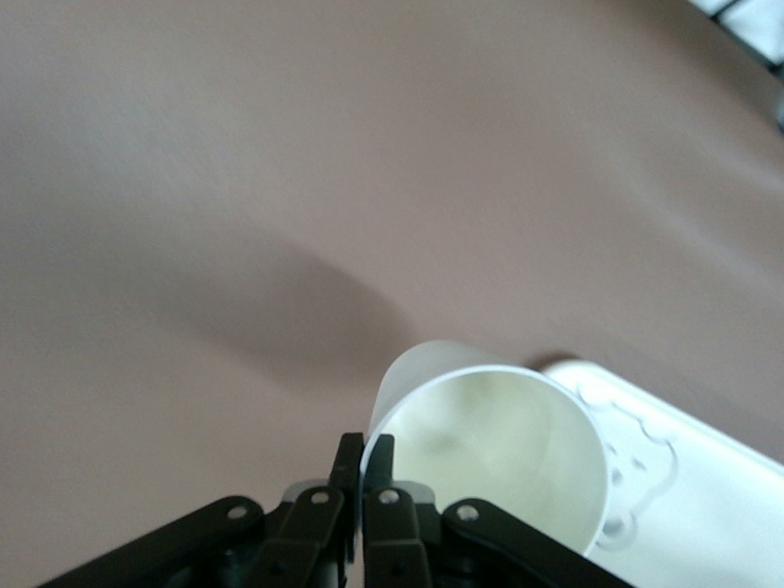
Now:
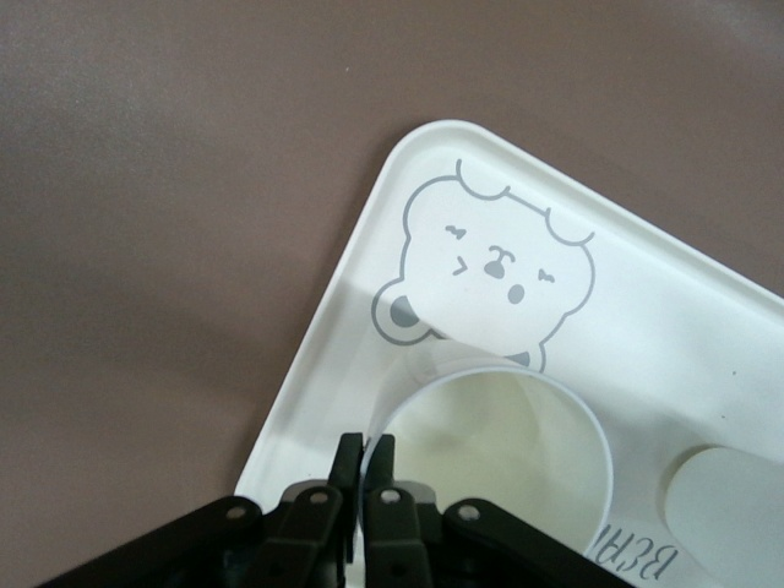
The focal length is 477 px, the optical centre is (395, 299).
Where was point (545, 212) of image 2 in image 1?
[640, 418]
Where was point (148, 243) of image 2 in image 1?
hidden
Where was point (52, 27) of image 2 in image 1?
[313, 294]
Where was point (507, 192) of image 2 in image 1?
[612, 404]
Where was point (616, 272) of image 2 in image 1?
[693, 463]
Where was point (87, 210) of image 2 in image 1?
[321, 411]
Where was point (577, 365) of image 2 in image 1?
[660, 532]
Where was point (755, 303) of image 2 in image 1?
out of view
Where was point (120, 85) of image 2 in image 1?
[351, 330]
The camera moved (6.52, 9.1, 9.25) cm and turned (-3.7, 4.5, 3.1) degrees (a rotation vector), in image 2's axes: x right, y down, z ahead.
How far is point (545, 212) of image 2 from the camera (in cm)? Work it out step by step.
In image 1: (640, 418)
Lens distortion: small
Corrected for the turn = (640, 418) rotated by (3.7, -4.5, -3.1) degrees = (597, 370)
Parallax in y = 370 - 212 = 158 px
Pixels from centre = 370 - 299 = 71 px
Depth = (focal length × move down - pixels from centre × move ahead) / parallax = (477 × 9.1 - 71 × 9.25) / 158 = (4340.7 - 656.75) / 158 = 3683.95 / 158 = 23.3 cm
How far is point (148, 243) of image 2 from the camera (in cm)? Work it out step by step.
In image 1: hidden, so can't triangulate
Depth by eye ≈ 20.4 cm
